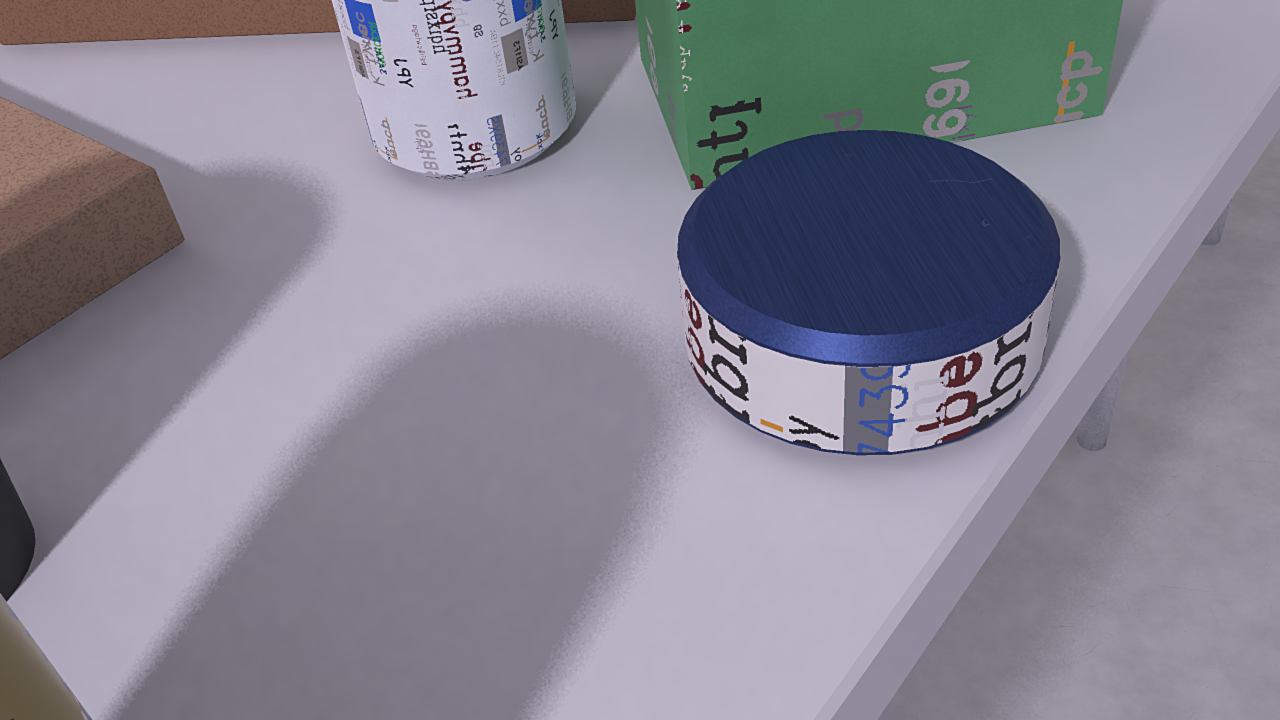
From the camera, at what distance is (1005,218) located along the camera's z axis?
0.269 m

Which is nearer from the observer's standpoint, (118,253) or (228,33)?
(118,253)

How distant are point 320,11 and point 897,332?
11.17 inches

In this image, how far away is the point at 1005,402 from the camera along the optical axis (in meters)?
0.265

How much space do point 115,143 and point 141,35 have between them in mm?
74

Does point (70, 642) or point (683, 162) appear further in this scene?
point (683, 162)

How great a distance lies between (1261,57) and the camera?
37.4cm

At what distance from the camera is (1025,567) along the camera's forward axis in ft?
3.642

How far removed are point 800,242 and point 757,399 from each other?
0.120 ft

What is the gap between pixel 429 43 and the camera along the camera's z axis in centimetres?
32.9

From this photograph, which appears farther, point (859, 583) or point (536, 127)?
point (536, 127)

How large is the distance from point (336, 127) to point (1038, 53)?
21.7 centimetres

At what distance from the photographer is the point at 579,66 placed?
0.410 m

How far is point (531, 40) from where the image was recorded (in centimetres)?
34.1

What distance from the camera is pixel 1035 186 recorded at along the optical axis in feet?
1.102

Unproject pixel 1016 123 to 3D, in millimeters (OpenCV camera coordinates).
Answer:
(110, -69, 354)

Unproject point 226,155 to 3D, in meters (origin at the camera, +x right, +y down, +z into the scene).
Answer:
(-0.132, -0.065, 0.389)
